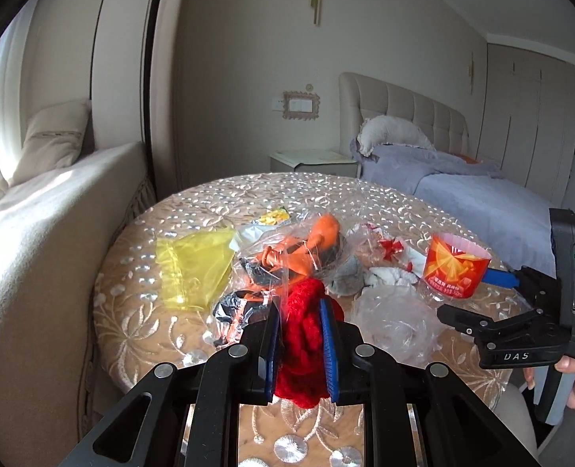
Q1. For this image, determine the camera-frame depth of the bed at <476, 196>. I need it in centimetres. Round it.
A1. 89 centimetres.

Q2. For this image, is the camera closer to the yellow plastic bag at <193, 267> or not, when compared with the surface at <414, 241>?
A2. Yes.

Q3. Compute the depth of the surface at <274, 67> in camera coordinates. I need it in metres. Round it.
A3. Around 1.30 metres.

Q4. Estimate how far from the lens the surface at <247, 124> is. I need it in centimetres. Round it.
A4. Looks like 142 centimetres.

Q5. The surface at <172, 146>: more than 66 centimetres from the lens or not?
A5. Yes.

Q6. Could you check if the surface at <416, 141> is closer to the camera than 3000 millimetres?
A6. Yes.

